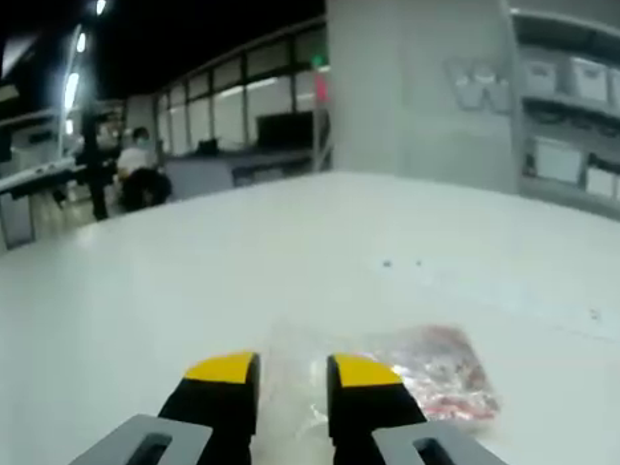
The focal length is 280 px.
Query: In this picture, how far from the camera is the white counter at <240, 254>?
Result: It's 32.4 centimeters away.
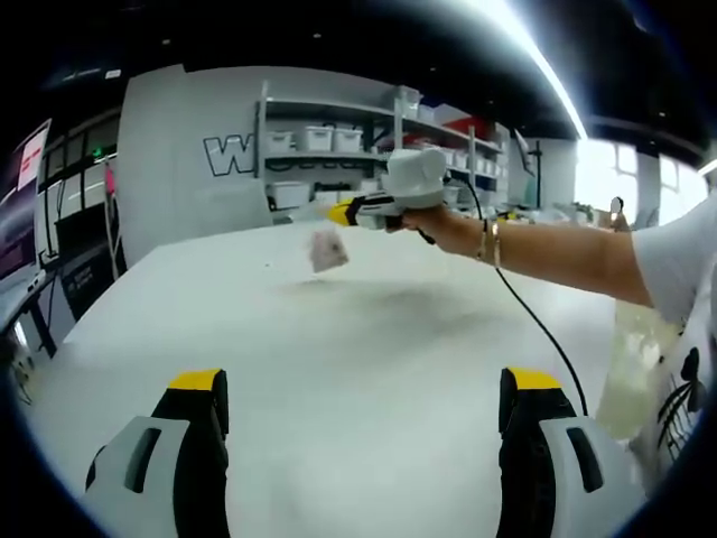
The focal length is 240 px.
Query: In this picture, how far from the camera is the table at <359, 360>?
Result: It's 23.5 centimeters away.
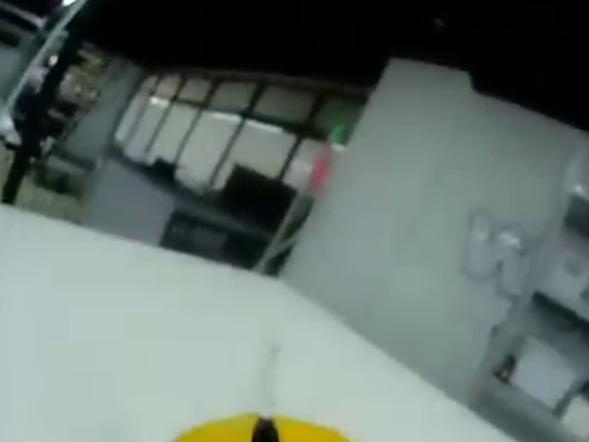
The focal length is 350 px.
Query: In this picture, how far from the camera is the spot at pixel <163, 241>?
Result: It's 206.0 centimeters away.
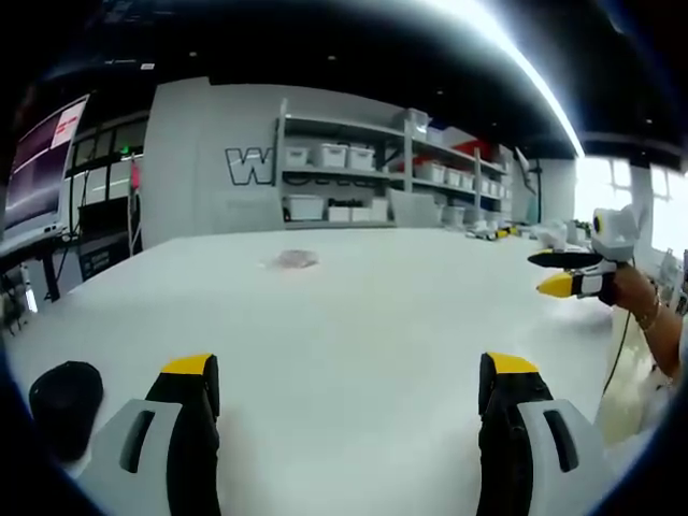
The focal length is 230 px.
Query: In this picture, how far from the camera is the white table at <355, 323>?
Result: It's 23.5 centimeters away.
